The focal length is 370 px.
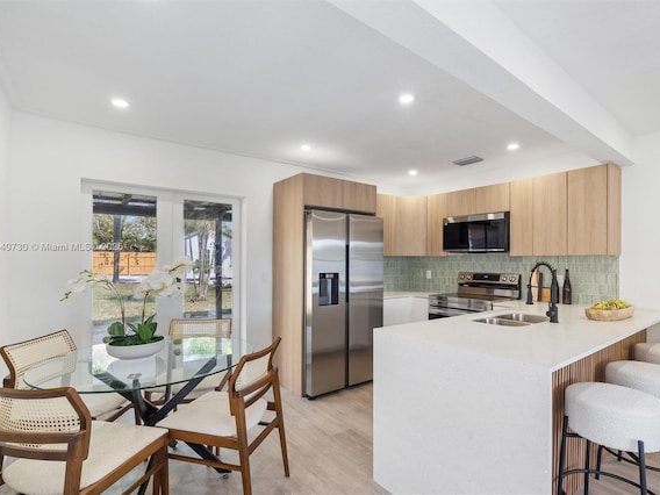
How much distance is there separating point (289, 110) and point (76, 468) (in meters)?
2.35

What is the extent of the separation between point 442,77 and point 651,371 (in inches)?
80.3

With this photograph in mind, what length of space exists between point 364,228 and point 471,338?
210cm

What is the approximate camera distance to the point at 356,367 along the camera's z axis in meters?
3.85

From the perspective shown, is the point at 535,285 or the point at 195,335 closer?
the point at 195,335

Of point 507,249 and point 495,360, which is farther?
point 507,249

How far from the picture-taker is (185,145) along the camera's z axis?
3.59 meters

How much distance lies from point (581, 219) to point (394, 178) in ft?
7.33

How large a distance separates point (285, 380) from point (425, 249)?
2.42 metres

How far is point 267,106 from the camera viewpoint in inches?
105

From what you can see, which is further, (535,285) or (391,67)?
(535,285)

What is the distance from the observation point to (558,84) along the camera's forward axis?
2010mm

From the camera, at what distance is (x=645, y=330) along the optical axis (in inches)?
115

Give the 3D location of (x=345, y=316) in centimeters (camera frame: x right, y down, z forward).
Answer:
(17, 71, 378)

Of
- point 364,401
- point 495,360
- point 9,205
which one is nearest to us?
point 495,360

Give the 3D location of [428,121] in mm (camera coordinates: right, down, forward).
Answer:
(771, -985, 2859)

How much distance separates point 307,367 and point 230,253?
1436 millimetres

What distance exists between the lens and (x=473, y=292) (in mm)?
4509

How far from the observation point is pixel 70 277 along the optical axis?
10.1ft

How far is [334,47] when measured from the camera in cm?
188

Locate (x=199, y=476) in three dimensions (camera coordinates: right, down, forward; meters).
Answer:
(-0.79, 1.39, 2.28)

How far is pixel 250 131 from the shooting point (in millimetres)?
3222

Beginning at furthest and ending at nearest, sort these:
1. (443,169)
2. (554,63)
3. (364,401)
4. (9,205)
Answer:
(443,169), (364,401), (9,205), (554,63)
